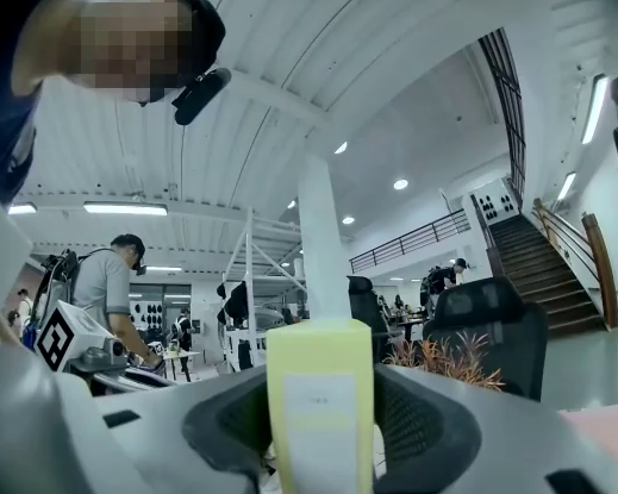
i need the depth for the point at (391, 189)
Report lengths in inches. 249 in
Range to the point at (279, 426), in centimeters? 6 cm
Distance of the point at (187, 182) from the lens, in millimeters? 2118 mm
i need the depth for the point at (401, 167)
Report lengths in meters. 5.41 m
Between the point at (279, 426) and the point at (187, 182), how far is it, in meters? 2.74 m
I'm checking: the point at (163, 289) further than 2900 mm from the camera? yep
